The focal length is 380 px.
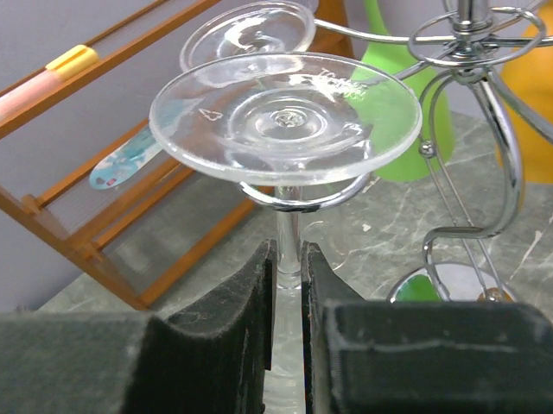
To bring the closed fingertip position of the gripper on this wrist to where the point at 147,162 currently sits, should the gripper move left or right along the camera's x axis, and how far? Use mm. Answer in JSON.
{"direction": "left", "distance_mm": 168}

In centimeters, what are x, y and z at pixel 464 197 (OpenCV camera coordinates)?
(25.2, -1.2, 48.3)

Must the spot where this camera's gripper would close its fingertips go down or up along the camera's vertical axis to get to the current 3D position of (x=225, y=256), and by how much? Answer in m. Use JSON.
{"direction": "down", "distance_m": 0.054}

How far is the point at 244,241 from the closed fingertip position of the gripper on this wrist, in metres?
0.41

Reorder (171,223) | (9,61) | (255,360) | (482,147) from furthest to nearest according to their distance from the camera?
(171,223) → (482,147) → (9,61) → (255,360)

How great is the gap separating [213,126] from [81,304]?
581mm

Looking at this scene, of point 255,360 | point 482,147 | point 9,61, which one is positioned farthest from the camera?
point 482,147

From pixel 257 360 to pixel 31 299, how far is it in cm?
66.4

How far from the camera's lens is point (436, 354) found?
0.03 metres

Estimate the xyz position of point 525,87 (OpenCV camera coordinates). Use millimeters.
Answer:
(158, -76, 224)

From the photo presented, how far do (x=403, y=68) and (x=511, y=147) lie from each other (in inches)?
4.38

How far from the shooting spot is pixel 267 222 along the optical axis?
1.872 ft

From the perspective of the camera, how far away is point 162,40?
0.57m

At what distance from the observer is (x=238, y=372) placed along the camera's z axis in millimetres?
65

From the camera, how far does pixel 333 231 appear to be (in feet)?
1.70

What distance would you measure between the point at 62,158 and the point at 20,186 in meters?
0.07

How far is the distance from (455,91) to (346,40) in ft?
0.63

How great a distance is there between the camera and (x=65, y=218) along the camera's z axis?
46.9 cm

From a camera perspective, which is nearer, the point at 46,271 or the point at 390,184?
the point at 390,184

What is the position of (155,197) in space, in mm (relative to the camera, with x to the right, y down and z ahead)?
(-207, -17, 666)

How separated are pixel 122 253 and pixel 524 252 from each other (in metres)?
0.57

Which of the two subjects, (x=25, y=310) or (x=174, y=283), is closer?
(x=174, y=283)

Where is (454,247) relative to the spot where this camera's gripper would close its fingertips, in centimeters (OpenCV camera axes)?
(21.1, 3.1, 29.3)

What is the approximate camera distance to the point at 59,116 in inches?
21.07

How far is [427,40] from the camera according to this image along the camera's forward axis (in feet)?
0.56

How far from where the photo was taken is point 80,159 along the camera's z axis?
57.2cm

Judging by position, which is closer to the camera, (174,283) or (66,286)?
(174,283)
